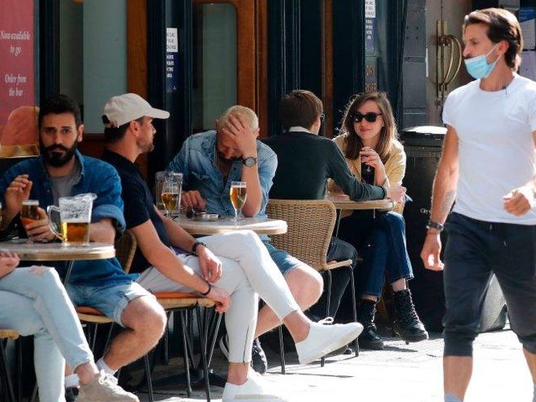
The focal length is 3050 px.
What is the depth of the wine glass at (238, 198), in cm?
1559.4
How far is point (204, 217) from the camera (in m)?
15.906
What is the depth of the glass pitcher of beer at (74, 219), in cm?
1291.4
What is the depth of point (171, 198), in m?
15.461
